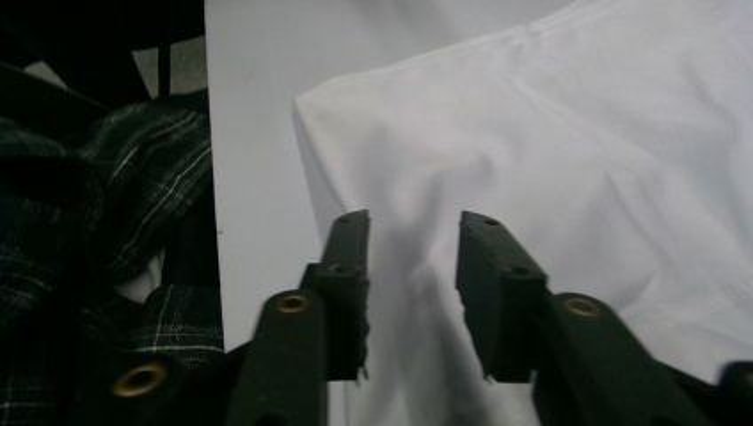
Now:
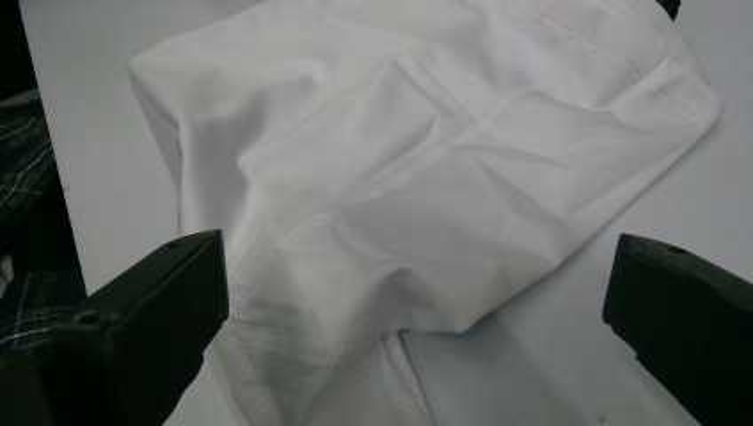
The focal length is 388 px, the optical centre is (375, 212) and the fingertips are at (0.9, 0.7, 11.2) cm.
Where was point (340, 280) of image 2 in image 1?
out of view
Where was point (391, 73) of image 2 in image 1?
[601, 192]
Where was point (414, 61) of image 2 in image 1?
[634, 181]
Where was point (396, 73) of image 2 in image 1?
[608, 194]
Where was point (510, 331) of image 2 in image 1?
out of view
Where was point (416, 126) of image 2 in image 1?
[627, 281]
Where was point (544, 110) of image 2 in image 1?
out of view
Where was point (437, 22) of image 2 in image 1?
[667, 124]
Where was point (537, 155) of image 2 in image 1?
out of view
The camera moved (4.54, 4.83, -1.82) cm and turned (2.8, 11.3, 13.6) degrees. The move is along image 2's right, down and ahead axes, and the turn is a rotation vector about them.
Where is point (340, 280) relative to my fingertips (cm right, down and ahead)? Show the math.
In image 1: out of view, so can't triangulate
Depth by eye: about 12.9 cm
Right of the camera = (x - centre x) * depth / focal length = (340 - 375) * 12.9 / 388 = -1.2 cm
Down from the camera = (y - centre y) * depth / focal length = (280 - 212) * 12.9 / 388 = 2.3 cm
From the fingertips = (right, down, depth) - fingertips = (-1.2, 2.3, 12.9) - (0.9, 0.7, 11.2) = (-2.1, 1.6, 1.7) cm
Between the fingers? no
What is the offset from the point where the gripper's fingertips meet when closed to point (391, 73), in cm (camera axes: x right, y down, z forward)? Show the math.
In image 1: (601, 192)
Lens distortion: small
With the camera's turn undone = (601, 192) rotated by (-2.8, -11.3, -13.6) degrees = (500, 172)
Disparity in x = 500 - 391 = 109 px
Pixels from centre = 500 - 375 = 125 px
Depth = (focal length * move right - pixels from centre * move ahead) / disparity = (388 * 4.54 - 125 * (-1.82)) / 109 = (1761.52 - (-227.5)) / 109 = 1989.02 / 109 = 18.2 cm
Right of the camera = (x - centre x) * depth / focal length = (391 - 375) * 18.2 / 388 = 0.8 cm
Down from the camera = (y - centre y) * depth / focal length = (73 - 212) * 18.2 / 388 = -6.5 cm
From the fingertips = (right, down, depth) - fingertips = (0.8, -6.5, 18.2) - (0.9, 0.7, 11.2) = (-0.1, -7.2, 7.0) cm
Between the fingers? no
